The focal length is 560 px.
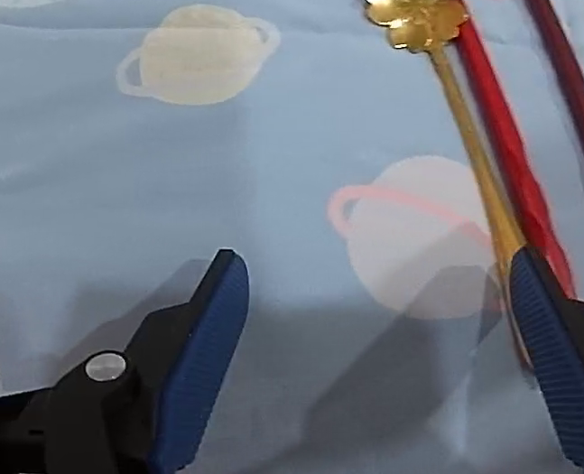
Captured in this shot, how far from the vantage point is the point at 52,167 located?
0.138 metres

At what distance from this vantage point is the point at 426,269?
0.129m

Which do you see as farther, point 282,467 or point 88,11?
point 88,11

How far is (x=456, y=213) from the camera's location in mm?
132

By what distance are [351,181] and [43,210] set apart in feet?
0.262

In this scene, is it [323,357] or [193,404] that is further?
[323,357]

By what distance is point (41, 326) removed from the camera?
0.128 m

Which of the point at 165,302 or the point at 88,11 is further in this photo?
the point at 88,11

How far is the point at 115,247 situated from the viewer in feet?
0.435

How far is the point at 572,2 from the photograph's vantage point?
5.70 inches

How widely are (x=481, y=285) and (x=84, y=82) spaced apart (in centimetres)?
11.7

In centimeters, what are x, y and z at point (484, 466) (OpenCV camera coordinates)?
(4.2, 5.6, 11.7)

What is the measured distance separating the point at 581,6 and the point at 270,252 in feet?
0.394

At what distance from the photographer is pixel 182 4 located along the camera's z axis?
14.9 centimetres

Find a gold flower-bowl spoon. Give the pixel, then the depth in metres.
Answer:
(421, 2), 0.137 metres

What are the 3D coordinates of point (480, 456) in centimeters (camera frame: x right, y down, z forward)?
(4.1, 5.3, 11.8)

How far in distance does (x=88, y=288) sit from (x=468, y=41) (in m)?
0.120

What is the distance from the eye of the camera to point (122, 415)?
7.9cm
